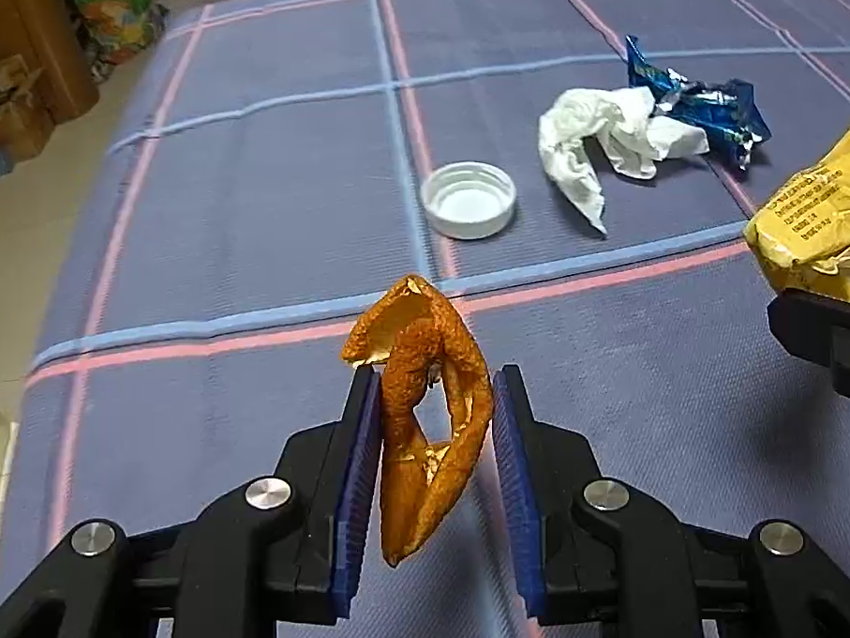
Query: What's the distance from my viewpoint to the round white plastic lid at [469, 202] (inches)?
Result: 9.8 inches
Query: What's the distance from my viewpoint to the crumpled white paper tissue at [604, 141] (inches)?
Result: 10.2 inches
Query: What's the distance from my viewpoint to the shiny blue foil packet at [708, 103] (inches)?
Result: 10.5 inches
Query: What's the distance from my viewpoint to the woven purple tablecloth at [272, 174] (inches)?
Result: 11.1 inches
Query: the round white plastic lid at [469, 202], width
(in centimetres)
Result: 4.2 centimetres
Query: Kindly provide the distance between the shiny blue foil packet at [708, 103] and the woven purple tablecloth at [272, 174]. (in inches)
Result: 8.8 inches
